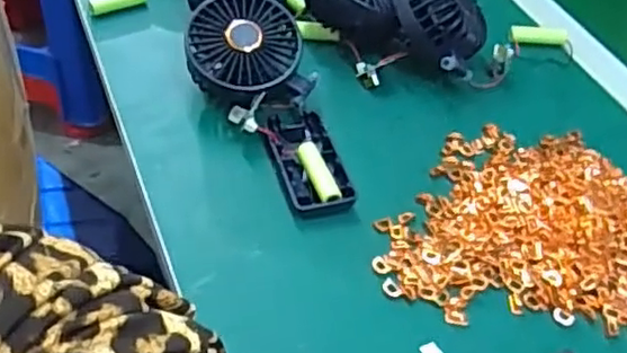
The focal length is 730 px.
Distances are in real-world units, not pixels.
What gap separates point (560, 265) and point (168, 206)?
262 mm

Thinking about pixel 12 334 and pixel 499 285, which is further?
pixel 499 285

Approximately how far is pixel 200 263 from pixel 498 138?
247 millimetres

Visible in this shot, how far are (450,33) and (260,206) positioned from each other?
8.36 inches

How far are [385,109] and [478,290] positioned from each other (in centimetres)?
17.4

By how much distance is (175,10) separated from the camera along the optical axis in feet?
2.088

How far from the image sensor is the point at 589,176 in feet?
1.719

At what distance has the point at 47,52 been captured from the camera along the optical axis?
4.420 feet

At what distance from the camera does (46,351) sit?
0.877 feet

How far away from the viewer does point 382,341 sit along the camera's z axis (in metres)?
0.435

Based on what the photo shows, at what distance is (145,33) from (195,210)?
201 mm

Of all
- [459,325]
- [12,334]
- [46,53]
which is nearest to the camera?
[12,334]

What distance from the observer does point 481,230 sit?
1.599 feet

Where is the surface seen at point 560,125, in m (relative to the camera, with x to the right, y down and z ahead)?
(0.193, -0.040, 0.572)

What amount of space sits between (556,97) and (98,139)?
1.080 metres

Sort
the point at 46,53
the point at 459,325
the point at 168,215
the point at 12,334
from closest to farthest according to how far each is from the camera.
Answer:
the point at 12,334 < the point at 459,325 < the point at 168,215 < the point at 46,53

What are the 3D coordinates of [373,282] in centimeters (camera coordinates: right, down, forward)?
(3.7, 6.6, 45.7)

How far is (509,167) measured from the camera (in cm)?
53.5

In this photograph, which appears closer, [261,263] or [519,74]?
[261,263]

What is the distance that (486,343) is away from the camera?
437 millimetres

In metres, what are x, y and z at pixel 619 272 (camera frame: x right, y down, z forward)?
(0.199, 0.062, 0.476)

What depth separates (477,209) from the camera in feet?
1.636
